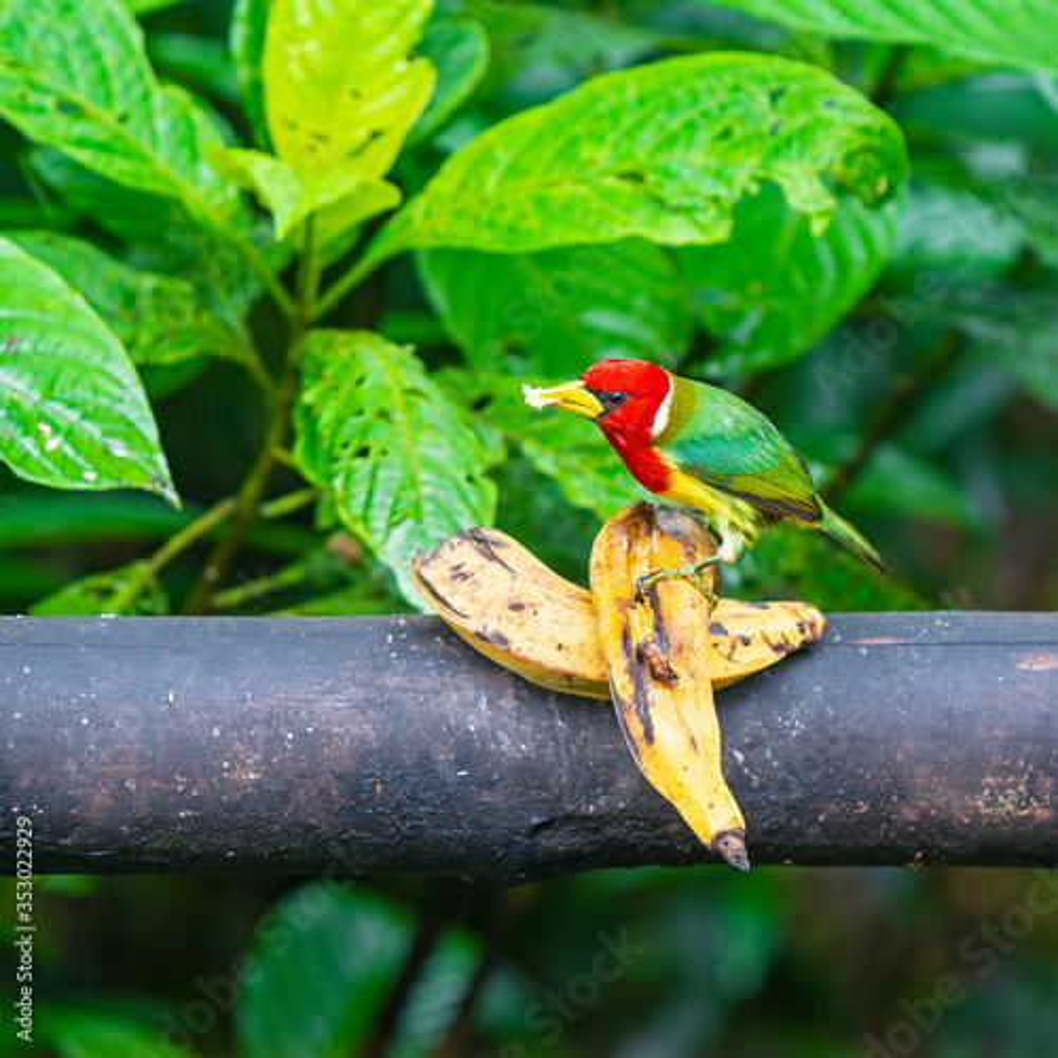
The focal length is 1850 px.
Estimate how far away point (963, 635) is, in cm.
69.6
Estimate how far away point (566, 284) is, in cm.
94.1
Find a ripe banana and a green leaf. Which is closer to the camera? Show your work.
Ripe banana: at (566, 618), depth ~ 67.5 cm
Green leaf: at (657, 159), depth ~ 79.0 cm
Compare the depths: 67.5 < 79.0
Closer to the camera: ripe banana
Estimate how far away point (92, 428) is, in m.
0.717
